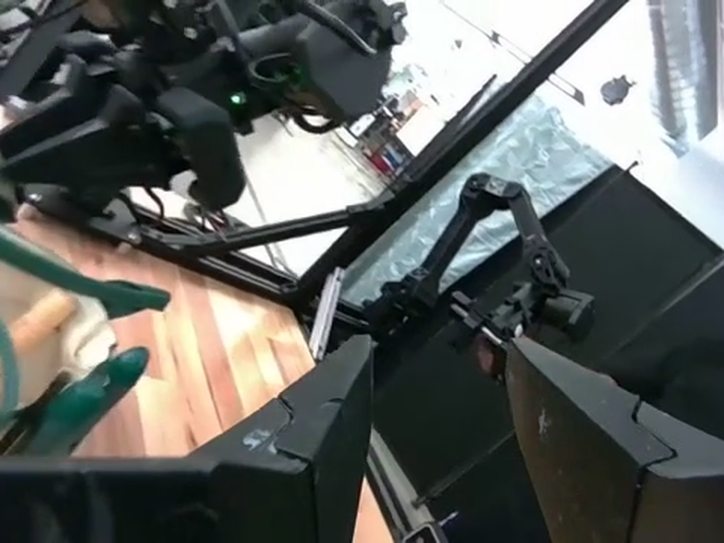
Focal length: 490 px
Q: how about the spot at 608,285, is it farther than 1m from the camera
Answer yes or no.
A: yes
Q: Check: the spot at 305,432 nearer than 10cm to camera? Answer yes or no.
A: yes
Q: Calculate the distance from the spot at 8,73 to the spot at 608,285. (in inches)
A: 81.1in
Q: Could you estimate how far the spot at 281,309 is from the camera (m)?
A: 0.816m
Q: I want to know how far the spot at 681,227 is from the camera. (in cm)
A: 182.8cm
